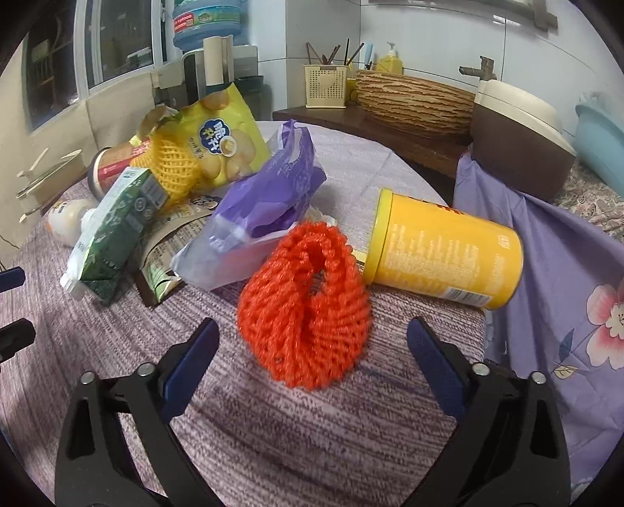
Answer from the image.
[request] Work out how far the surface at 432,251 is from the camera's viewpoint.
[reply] It's roughly 13.1 centimeters from the lens.
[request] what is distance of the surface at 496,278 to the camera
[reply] It's about 12.1 centimeters away.
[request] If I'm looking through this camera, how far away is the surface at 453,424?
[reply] I'd say 9.9 centimeters.
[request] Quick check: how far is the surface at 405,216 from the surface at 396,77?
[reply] roughly 45.2 centimeters
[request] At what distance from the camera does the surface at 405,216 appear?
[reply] About 13.7 centimeters.
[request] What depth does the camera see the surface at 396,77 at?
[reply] 39.0 centimeters, roughly.
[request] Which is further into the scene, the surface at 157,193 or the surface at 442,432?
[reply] The surface at 157,193 sits farther back.
